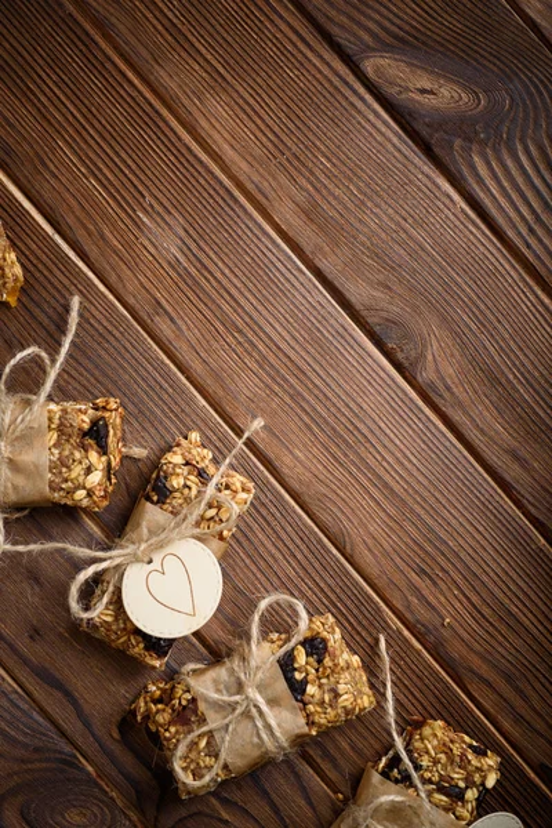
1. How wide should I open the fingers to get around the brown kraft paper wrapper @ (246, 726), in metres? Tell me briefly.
To grasp the brown kraft paper wrapper @ (246, 726), the gripper must open about 0.039 meters.
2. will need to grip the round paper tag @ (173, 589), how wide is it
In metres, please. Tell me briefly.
For the round paper tag @ (173, 589), the width is 0.043 meters.
